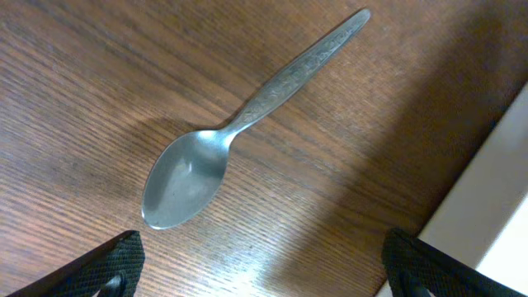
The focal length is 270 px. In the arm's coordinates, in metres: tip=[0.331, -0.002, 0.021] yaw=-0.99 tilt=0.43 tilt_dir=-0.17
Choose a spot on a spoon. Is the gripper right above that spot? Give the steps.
Spoon: at (184, 181)
Spot straight below the gripper: (242, 210)
Offset right in the image ≈ -0.026 m
Offset up in the image ≈ 0.017 m
Image right, in the arm's axes = (cos(yaw), sin(yaw)) = (cos(-0.99), sin(-0.99)) = (0.549, -0.836)
Image up, in the arm's axes = (-sin(yaw), cos(yaw)) = (0.836, 0.549)
Move = offset right * image right + offset up * image up = -0.026 * (0.549, -0.836) + 0.017 * (0.836, 0.549) = (0.000, 0.031) m
Target = tip + move = (0.331, -0.002) + (0.000, 0.031) = (0.331, 0.029) m
Length of the move = sqrt(0.000^2 + 0.031^2) = 0.031 m
Lined up (within 0.02 m)? 0.031 >= 0.02, so no
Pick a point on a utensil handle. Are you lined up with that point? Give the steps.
Utensil handle: at (283, 86)
Spot straight below the gripper: (242, 210)
Offset right in the image ≈ 0.020 m
Offset up in the image ≈ 0.059 m
Image right, in the arm's axes = (cos(yaw), sin(yaw)) = (cos(-0.99), sin(-0.99)) = (0.549, -0.836)
Image up, in the arm's axes = (-sin(yaw), cos(yaw)) = (0.836, 0.549)
Move = offset right * image right + offset up * image up = 0.020 * (0.549, -0.836) + 0.059 * (0.836, 0.549) = (0.060, 0.016) m
Target = tip + move = (0.331, -0.002) + (0.060, 0.016) = (0.391, 0.014) m
Length of the move = sqrt(0.060^2 + 0.016^2) = 0.062 m
Lined up (within 0.02 m)? 0.062 >= 0.02, so no
